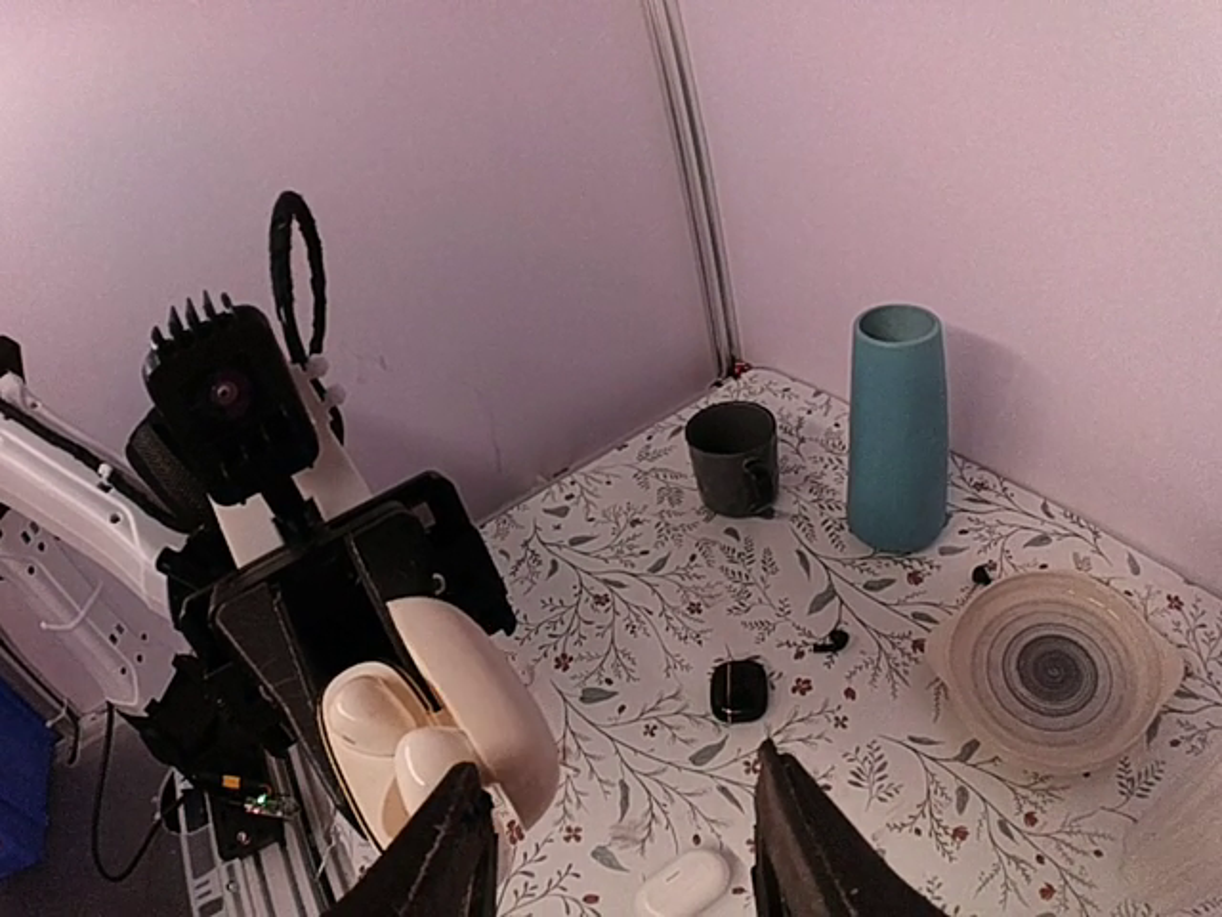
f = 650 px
Of the dark mug and the earbud at column 430, row 749, is the earbud at column 430, row 749 the one that isn't nearer the camera? Answer in JSON.

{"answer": "no"}

Using the usual image convention with the origin at the top-left corner, which has a smaller row index: the earbud at column 430, row 749 or the dark mug? Answer in JSON.

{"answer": "the dark mug"}

Sweeping a sheet leftward across the whole view, which ends up covered last: the earbud at column 430, row 749 or the dark mug? Answer in JSON.

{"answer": "the earbud"}

After the wrist spins the camera half a turn around its viewing axis, where would the earbud at column 430, row 749 be relative to the teal vase: right or left? Answer in JSON.

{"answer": "right"}

To centre the teal vase in the shot, which way should the camera pan, left or right? Answer in JSON.

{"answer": "right"}

